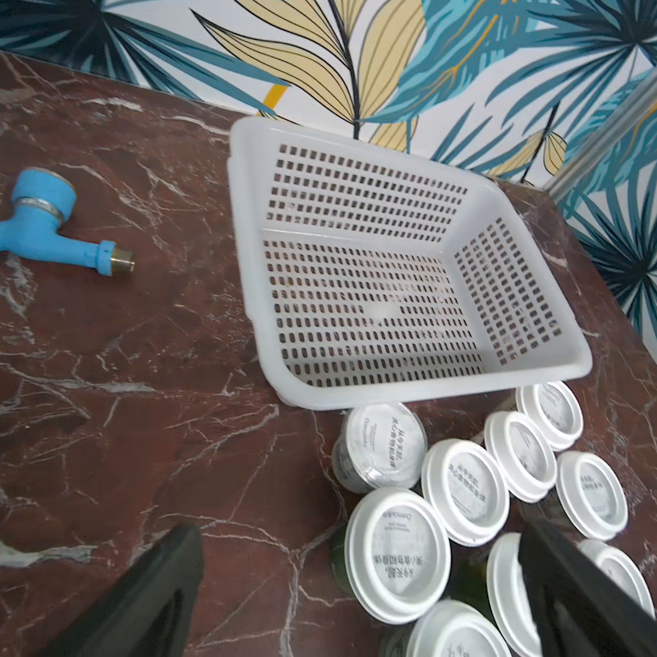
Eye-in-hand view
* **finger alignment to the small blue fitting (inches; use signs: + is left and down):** 10.0, -0.7
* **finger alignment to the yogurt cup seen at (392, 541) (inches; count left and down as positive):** -0.8, 5.5
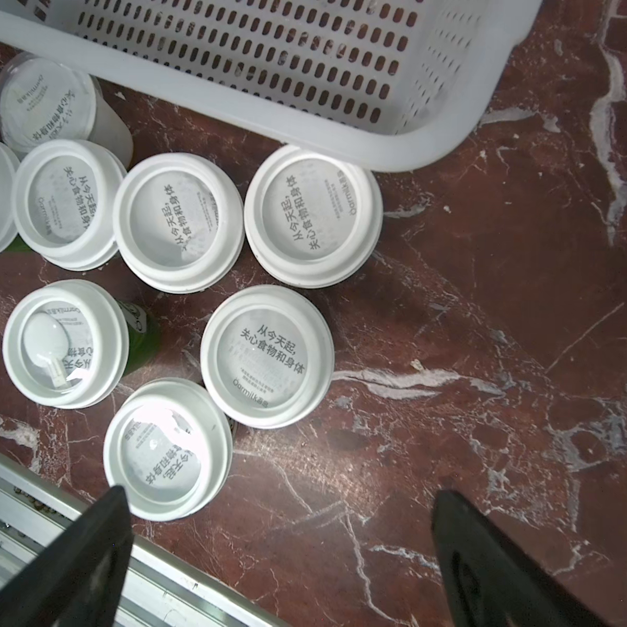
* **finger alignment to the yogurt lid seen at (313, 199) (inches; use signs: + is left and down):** -0.7, -2.1
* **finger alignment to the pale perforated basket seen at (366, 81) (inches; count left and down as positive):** -2.3, -4.3
